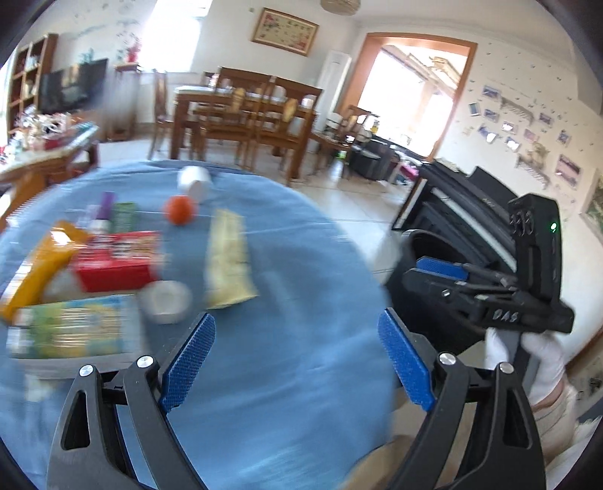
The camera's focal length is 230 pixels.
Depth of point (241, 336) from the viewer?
0.184 m
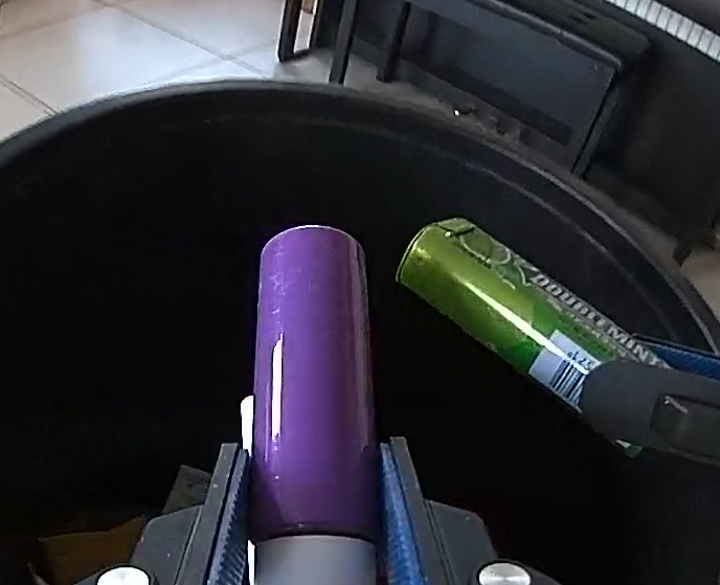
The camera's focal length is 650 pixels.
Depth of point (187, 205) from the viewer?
0.238 m
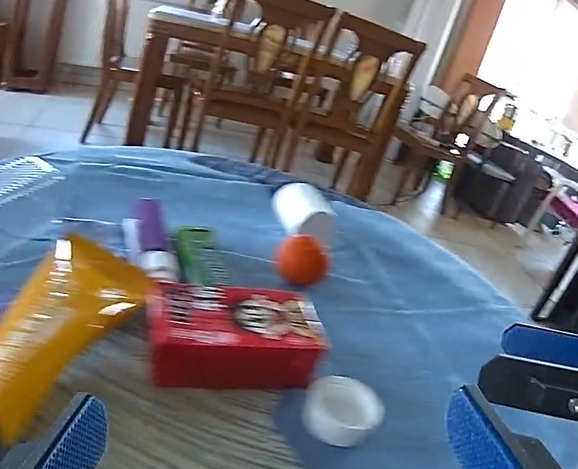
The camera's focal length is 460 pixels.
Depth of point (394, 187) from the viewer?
3.184 m
